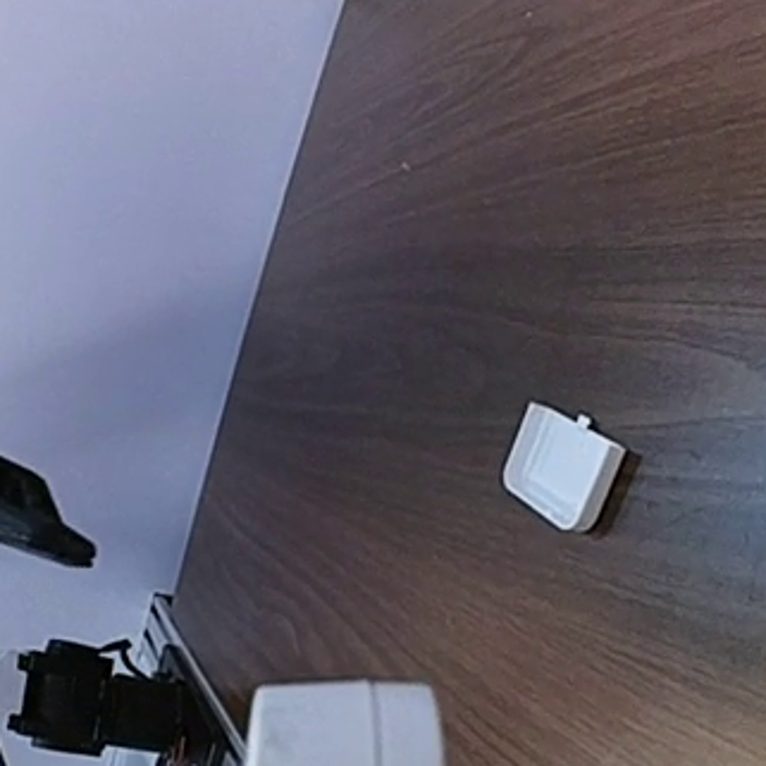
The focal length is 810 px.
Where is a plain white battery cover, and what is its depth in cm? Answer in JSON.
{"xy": [559, 468], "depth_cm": 30.3}
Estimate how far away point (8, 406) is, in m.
0.773
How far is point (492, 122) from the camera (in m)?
0.438
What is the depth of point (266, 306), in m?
0.758
